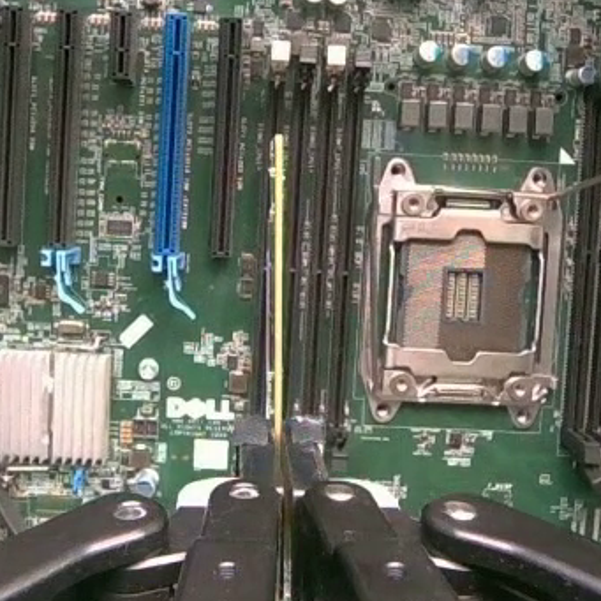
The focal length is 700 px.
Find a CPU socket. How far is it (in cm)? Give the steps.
Pixel: (460, 261)
Endpoints: (456, 404), (467, 190)
Span in pixels = √((467 - 456)² + (404 - 190)²) = 214 px
Actual span ≈ 8.4 cm
Depth = focal length × actual span / span in pixels = 700 × 8.4 / 214 = 27.5 cm
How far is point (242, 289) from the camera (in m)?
0.271
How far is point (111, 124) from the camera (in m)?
0.268
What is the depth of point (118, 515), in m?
0.098
